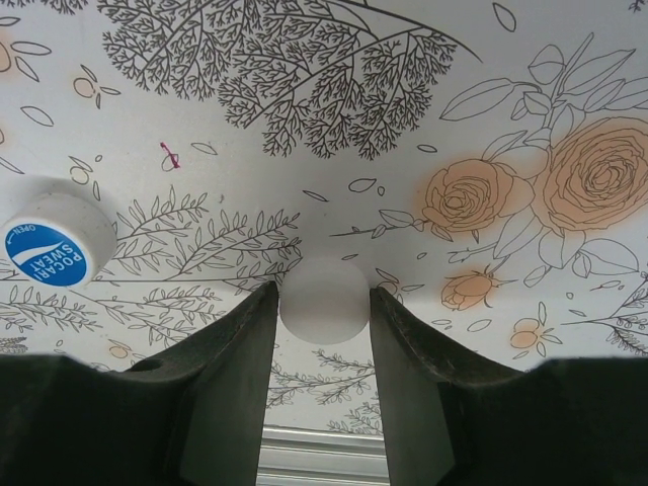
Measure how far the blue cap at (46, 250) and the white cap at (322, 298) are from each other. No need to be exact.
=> 9 cm
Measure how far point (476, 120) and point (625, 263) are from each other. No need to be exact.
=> 8 cm
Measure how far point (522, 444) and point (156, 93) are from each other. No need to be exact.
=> 12 cm
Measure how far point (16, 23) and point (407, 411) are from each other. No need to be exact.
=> 13 cm
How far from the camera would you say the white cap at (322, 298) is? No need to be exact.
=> 14 cm
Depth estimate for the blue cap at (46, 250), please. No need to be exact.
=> 12 cm
